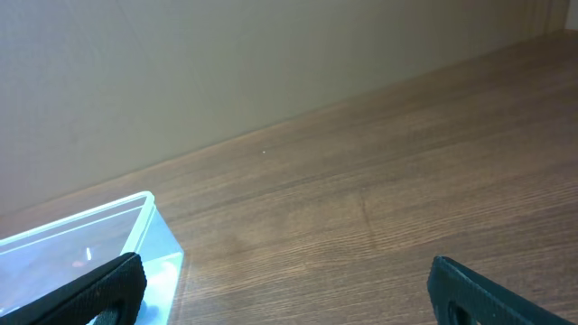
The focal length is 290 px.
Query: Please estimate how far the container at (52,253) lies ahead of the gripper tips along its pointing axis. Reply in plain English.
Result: I'd say 212 millimeters.
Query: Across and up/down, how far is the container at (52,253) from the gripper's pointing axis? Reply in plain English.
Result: Go 297 millimeters left and 187 millimeters down.
